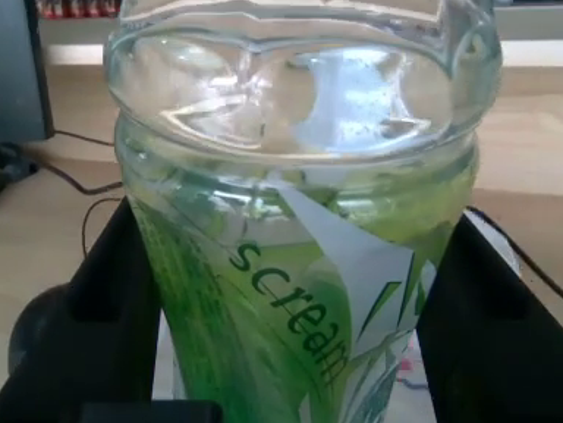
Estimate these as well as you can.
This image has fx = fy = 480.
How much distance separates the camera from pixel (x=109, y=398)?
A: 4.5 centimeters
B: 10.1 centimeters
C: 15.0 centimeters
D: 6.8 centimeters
D
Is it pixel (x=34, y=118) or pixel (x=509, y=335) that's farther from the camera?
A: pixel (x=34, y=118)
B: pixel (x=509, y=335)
A
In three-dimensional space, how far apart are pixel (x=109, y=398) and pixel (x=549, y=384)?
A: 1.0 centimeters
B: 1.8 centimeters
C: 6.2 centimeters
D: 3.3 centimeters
C
